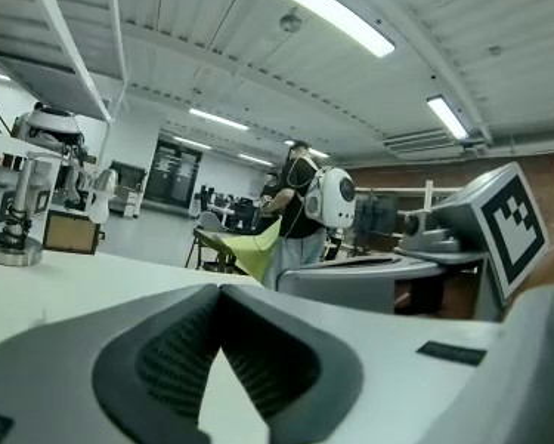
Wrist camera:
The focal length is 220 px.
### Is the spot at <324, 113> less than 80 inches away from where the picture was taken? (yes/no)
No

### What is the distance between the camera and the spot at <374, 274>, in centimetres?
13.2 centimetres

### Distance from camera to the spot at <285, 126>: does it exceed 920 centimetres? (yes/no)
No

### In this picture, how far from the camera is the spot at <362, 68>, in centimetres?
238.0 centimetres

